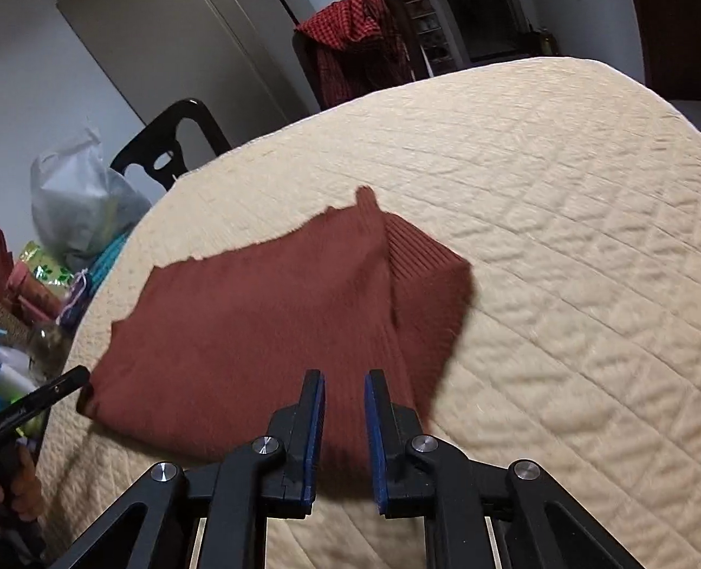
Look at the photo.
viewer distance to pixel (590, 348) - 0.12 m
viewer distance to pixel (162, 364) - 0.22 m
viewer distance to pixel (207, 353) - 0.20 m
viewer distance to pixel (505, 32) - 2.18 m
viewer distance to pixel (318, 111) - 1.00 m
